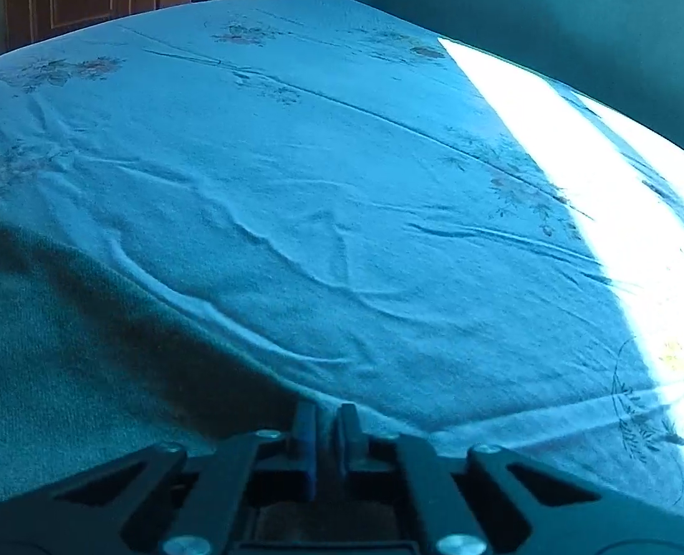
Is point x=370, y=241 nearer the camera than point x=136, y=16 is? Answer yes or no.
yes
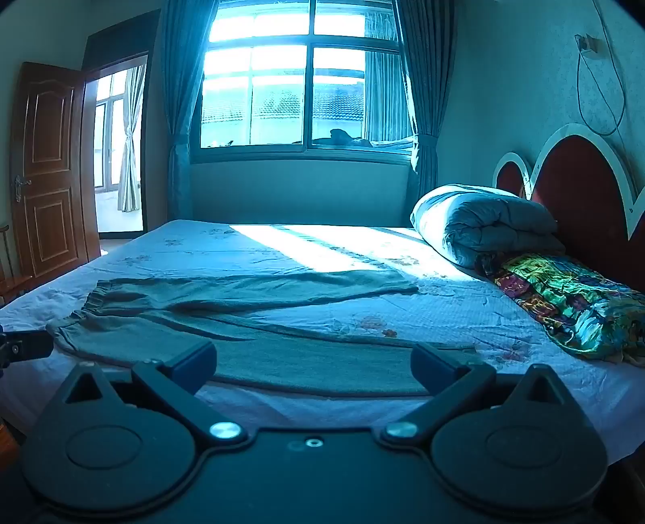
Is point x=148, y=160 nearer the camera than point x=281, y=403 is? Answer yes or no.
no
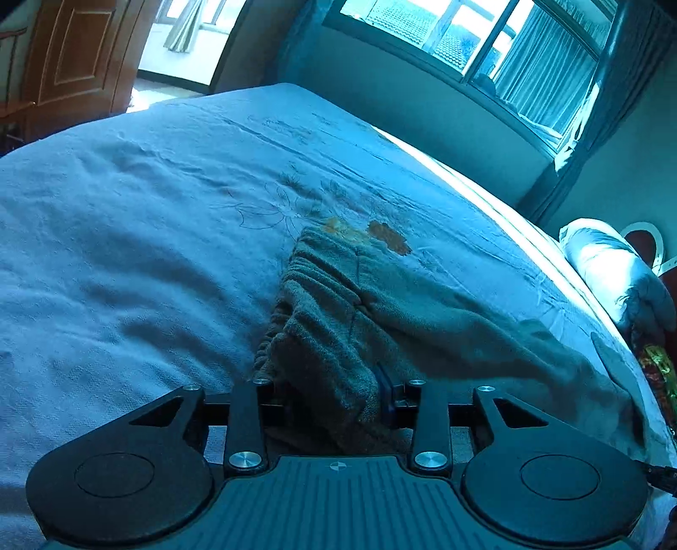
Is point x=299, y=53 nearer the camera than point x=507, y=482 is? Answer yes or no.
no
